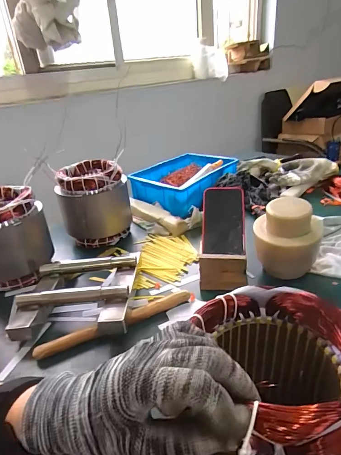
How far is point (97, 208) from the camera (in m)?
0.662
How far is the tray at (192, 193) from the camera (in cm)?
92.0
